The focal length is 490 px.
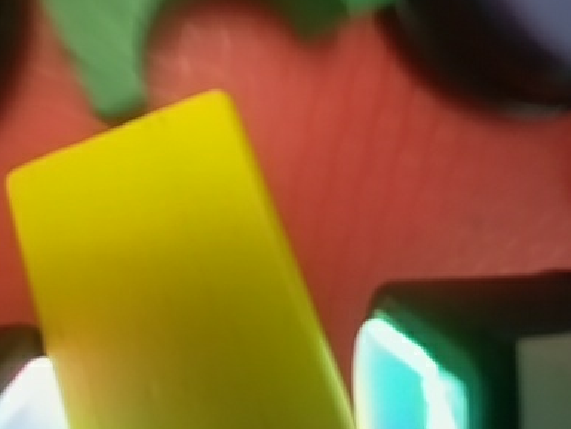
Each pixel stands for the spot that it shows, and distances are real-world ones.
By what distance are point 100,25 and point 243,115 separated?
0.044m

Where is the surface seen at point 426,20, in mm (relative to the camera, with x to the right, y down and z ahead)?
(32, -44, 111)

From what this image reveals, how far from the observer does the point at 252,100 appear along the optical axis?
0.372 feet

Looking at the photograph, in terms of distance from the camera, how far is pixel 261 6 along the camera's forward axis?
0.361 ft

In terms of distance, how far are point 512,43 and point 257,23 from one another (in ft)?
0.179

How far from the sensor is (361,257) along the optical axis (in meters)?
0.128

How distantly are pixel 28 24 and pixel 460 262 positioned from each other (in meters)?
0.121

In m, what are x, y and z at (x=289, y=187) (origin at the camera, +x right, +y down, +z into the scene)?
(0.001, -0.006, 0.120)

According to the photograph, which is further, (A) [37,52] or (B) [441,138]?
(B) [441,138]

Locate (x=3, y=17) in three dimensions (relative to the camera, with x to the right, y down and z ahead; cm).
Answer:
(-5.7, -4.0, 8.9)

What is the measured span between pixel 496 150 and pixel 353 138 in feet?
0.130

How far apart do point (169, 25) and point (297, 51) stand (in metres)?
0.030

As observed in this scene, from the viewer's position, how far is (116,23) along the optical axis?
76mm

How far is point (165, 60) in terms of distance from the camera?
0.107 metres

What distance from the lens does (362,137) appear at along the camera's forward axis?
122mm

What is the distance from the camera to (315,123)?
0.389ft

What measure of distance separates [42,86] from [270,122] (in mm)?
53

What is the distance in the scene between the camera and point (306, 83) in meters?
0.116

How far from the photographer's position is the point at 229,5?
0.354 feet

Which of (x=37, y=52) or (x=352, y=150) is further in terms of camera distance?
(x=352, y=150)
